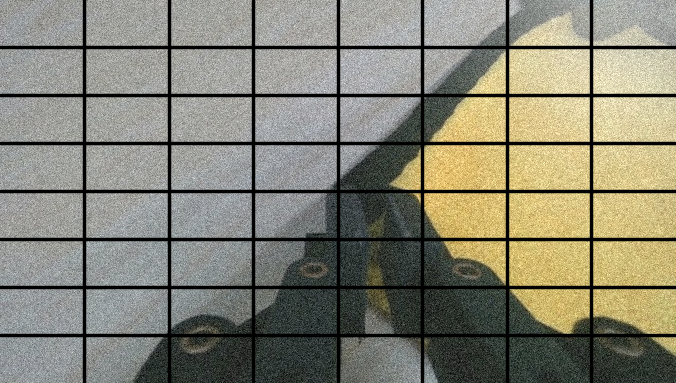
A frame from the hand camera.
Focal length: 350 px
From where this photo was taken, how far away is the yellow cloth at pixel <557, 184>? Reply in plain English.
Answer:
The yellow cloth at pixel <557, 184> has a depth from the camera of 4.3in.
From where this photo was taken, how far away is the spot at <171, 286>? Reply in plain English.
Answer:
The distance from the camera to the spot at <171, 286> is 4.1in.
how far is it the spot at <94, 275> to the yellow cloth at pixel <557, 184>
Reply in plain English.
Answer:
distance from the spot at <94, 275> to the yellow cloth at pixel <557, 184> is roughly 5.8in
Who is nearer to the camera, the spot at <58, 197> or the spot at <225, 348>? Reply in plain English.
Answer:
Between the spot at <225, 348> and the spot at <58, 197>, the nearer to the camera turns out to be the spot at <225, 348>.
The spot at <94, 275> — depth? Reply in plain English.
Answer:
The distance between the lens and the spot at <94, 275> is 4.0in.
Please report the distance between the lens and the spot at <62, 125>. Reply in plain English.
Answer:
The spot at <62, 125> is at a depth of 4.8in.
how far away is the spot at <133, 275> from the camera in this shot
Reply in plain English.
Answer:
The spot at <133, 275> lies at roughly 4.1in from the camera.
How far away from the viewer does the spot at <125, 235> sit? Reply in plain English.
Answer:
Seen from the camera, the spot at <125, 235> lies at a depth of 4.3in.
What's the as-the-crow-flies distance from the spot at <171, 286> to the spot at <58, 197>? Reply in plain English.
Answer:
The vector from the spot at <171, 286> to the spot at <58, 197> has a length of 1.9in.
